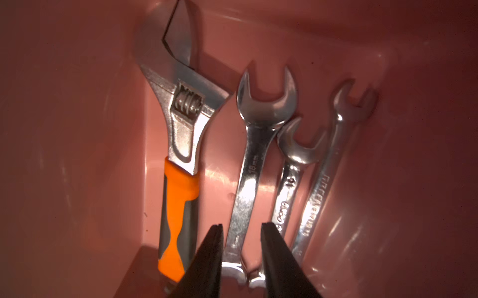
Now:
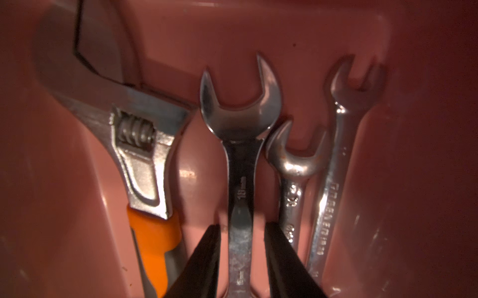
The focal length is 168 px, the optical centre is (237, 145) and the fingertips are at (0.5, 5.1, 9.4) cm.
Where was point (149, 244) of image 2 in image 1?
[175, 191]
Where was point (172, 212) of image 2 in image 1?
[198, 171]
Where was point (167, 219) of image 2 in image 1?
[193, 175]
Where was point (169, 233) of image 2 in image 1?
[192, 186]
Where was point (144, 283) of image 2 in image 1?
[162, 225]
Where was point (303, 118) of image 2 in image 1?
[310, 118]
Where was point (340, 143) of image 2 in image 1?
[336, 144]
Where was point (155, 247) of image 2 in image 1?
[180, 194]
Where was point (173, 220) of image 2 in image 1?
[197, 177]
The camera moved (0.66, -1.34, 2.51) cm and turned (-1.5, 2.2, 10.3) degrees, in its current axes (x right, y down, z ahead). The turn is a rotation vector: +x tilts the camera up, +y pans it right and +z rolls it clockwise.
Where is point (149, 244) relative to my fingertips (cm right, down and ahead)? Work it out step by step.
In image 1: (175, 191)
Lens distortion: small
With the camera's turn undone = (175, 191) rotated by (1.5, -2.2, -10.3) degrees = (177, 198)
Parallax in y = 198 - 244 = -46 px
Pixels from centre = 198 - 145 = 53 px
Depth = (focal length * move down - pixels from centre * move ahead) / parallax = (168 * (-1.34) - 53 * 2.51) / (-46) = (-225.12 - 133.03) / (-46) = -358.15 / (-46) = 7.8 cm
Right of the camera: about -4.1 cm
Down from the camera: about 4.3 cm
Offset = (right, down, depth) - fingertips = (-4.1, 4.3, 7.8) - (0.5, 5.1, 9.4) = (-4.6, -0.8, -1.6) cm
Between the fingers? maybe
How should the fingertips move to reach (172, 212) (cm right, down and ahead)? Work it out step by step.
In image 1: (198, 171)
Lens distortion: small
With the camera's turn undone = (198, 171) rotated by (1.5, -2.2, -10.3) degrees = (196, 174)
Parallax in y = 174 - 212 = -38 px
Pixels from centre = 174 - 145 = 29 px
Depth = (focal length * move down - pixels from centre * move ahead) / parallax = (168 * (-1.34) - 29 * 2.51) / (-38) = (-225.12 - 72.79) / (-38) = -297.91 / (-38) = 7.8 cm
Right of the camera: about -3.0 cm
Down from the camera: about 2.9 cm
Offset = (right, down, depth) - fingertips = (-3.0, 2.9, 7.8) - (0.5, 5.1, 9.4) = (-3.5, -2.2, -1.6) cm
Between the fingers? no
